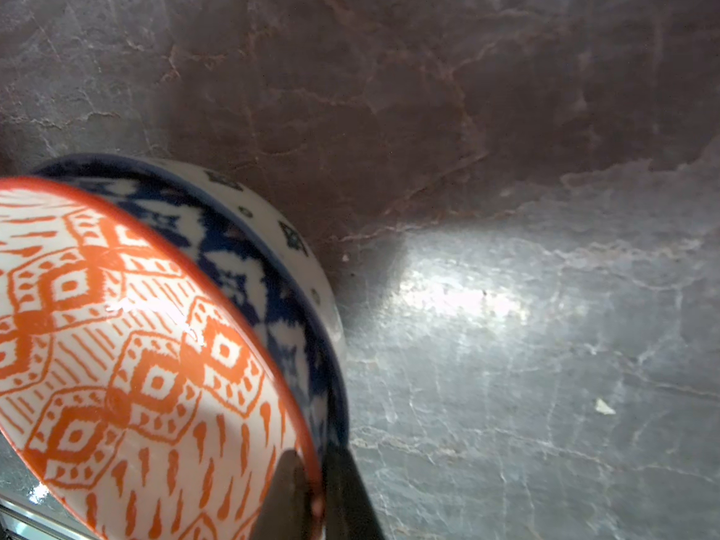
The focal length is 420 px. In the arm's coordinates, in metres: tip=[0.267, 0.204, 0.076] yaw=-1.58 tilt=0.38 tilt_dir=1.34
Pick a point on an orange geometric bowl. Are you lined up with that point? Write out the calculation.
Orange geometric bowl: pixel (134, 392)
Spot straight below the gripper: (379, 320)
Gap right in the picture: about -0.074 m
Gap up in the picture: about -0.019 m
Picture right, in the arm's axes = (cos(yaw), sin(yaw)) = (cos(-1.58), sin(-1.58)) = (-0.009, -1.000)
Picture up, in the arm's axes = (-sin(yaw), cos(yaw)) = (1.000, -0.009)
Move = gap right * picture right + gap up * picture up = -0.074 * (-0.009, -1.000) + (-0.019) * (1.000, -0.009) = (-0.018, 0.074) m
Goal = tip + move = (0.267, 0.204) + (-0.018, 0.074) = (0.249, 0.278) m
Distance to move = sqrt((-0.018)^2 + 0.074^2) = 0.076 m
Lined up (within 0.02 m)? 0.076 >= 0.02, so no
